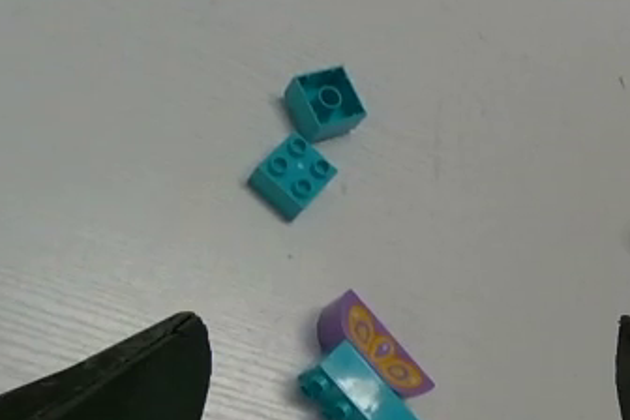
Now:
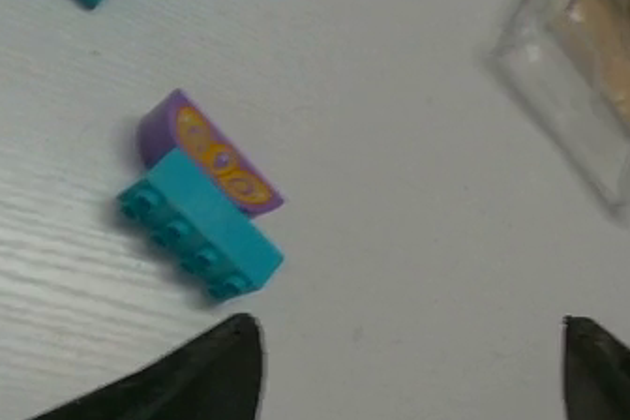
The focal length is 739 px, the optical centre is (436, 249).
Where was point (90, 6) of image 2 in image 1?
[289, 220]
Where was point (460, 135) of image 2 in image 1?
[608, 316]
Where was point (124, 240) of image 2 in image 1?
[301, 415]
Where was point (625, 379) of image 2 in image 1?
on the gripper
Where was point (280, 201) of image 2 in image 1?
[431, 386]
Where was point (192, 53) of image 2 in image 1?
[366, 252]
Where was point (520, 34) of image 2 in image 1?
out of view
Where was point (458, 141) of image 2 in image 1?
[606, 321]
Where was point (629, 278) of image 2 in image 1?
out of view
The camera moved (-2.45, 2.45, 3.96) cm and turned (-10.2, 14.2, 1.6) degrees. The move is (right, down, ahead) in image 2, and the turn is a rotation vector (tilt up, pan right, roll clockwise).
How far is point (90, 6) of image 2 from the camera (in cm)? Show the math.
In image 1: (289, 220)
Lens distortion: small
Without the rotation = (289, 220) rotated by (10.2, -14.2, -1.6) degrees = (75, 84)
Disparity in y = 84 − 6 = 78 px
Pixels from centre = 84 − 249 = -165 px
Depth = (focal length × move down − pixels from centre × move ahead) / disparity = (739 × 2.45 − (-165) × 3.96) / 78 = (1810.55 − (-653.4)) / 78 = 2463.95 / 78 = 31.6 cm
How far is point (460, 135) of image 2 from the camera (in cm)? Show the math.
In image 1: (608, 316)
Lens distortion: small
Without the rotation = (608, 316) rotated by (10.2, -14.2, -1.6) degrees = (421, 181)
Disparity in y = 181 − 135 = 46 px
Pixels from centre = 181 − 249 = -68 px
Depth = (focal length × move down − pixels from centre × move ahead) / disparity = (739 × 2.45 − (-68) × 3.96) / 46 = (1810.55 − (-269.28)) / 46 = 2079.83 / 46 = 45.2 cm
